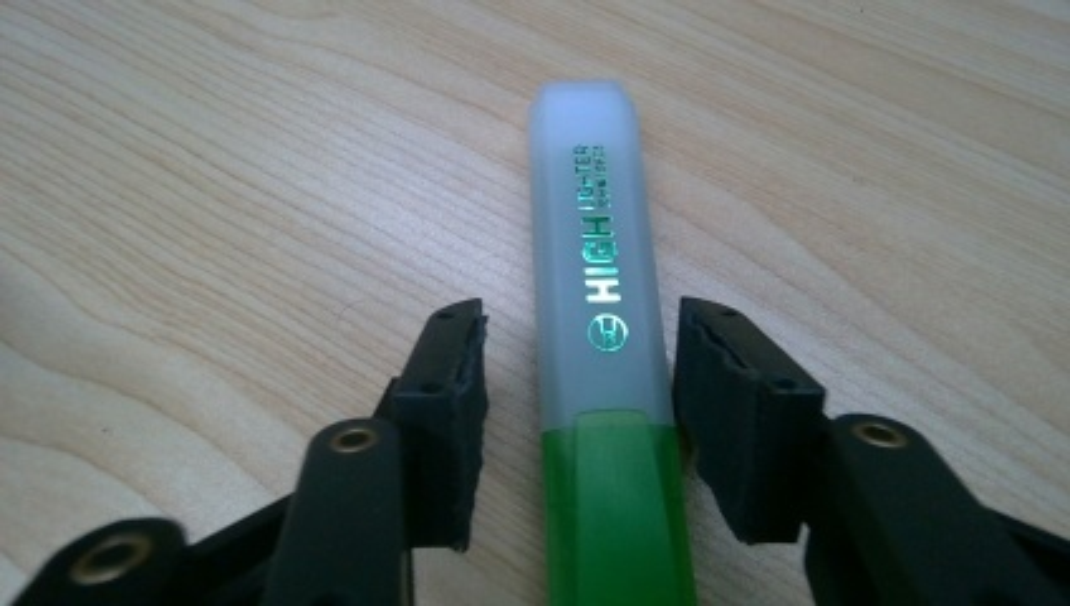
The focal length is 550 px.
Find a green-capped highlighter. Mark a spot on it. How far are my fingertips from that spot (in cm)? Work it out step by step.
Where the fingertips would meet: at (577, 334), depth ~ 11.2 cm
Green-capped highlighter: at (619, 556), depth ~ 8.6 cm
Ahead = object depth - fingertip depth = 8.6 - 11.2 = -2.6 cm
Right of the fingertips ~ 0.5 cm
Down from the fingertips ~ 3.4 cm
Straight-line distance = sqrt(ahead**2 + right**2 + down**2) = sqrt((-2.6)**2 + 0.5**2 + 3.4**2) = 4.3 cm
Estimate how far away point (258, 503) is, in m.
0.105
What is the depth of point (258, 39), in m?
0.152
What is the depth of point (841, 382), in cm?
11.5
